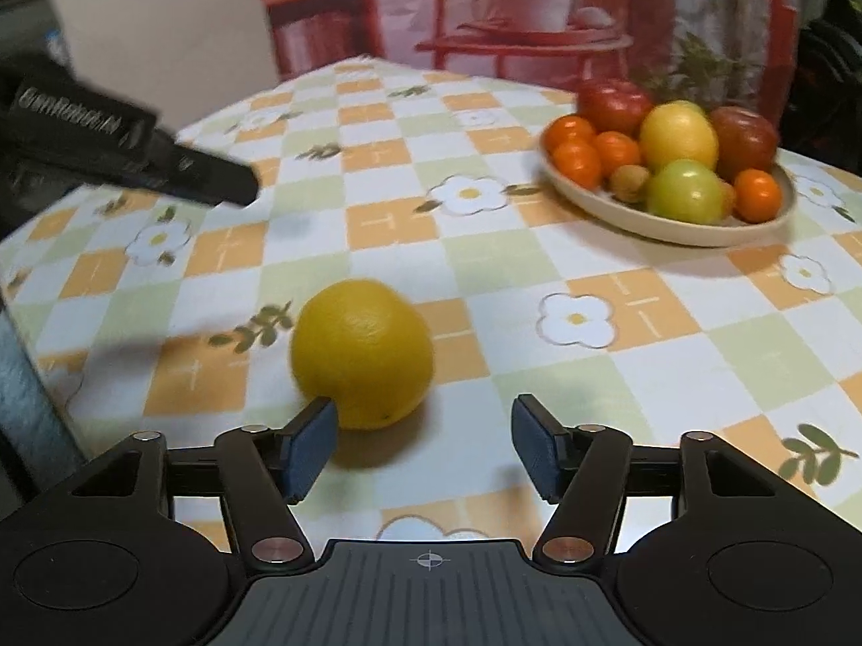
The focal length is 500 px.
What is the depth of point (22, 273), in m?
0.316
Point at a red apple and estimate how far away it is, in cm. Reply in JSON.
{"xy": [745, 136], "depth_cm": 27.8}
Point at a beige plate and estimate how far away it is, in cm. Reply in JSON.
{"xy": [632, 219], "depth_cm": 26.0}
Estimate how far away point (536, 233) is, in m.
0.293
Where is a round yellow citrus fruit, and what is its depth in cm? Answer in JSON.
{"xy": [360, 351], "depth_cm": 14.5}
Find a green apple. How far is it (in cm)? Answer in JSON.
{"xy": [687, 190], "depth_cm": 24.5}
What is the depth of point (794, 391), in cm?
17.8
